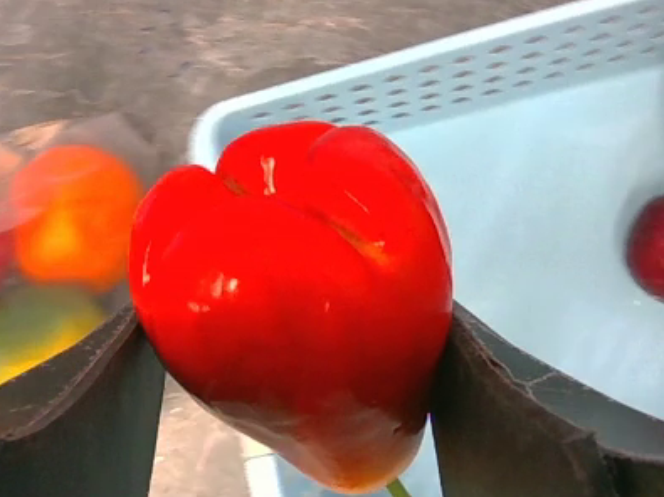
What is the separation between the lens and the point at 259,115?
279 millimetres

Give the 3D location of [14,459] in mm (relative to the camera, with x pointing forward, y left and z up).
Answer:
(67, 33, -22)

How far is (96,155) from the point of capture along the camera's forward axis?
32.2 centimetres

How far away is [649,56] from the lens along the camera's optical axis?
0.31 meters

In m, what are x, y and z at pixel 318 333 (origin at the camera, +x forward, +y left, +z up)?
(0.098, 0.002, -0.013)

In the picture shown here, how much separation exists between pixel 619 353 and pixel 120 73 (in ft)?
1.00

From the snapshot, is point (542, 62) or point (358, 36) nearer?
point (542, 62)

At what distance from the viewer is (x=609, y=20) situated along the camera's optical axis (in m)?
0.26

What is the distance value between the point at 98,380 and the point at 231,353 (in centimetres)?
2.0

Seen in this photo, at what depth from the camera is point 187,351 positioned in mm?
102

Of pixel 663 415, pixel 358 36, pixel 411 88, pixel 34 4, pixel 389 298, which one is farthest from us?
pixel 34 4

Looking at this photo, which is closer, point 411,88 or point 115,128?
point 411,88

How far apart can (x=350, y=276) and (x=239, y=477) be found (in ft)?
0.89

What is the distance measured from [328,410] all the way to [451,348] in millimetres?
28

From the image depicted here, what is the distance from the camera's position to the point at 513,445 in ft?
0.29

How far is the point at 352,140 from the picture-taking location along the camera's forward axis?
0.11 meters

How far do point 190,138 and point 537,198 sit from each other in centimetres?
18.6

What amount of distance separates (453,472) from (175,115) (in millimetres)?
290

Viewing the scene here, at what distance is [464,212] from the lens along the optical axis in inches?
13.09

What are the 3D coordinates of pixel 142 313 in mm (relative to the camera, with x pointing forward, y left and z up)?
(110, 32, -11)

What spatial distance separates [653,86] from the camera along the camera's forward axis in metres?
0.32

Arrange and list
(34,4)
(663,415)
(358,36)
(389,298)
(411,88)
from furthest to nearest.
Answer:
(34,4)
(358,36)
(663,415)
(411,88)
(389,298)

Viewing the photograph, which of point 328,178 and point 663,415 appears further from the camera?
point 663,415
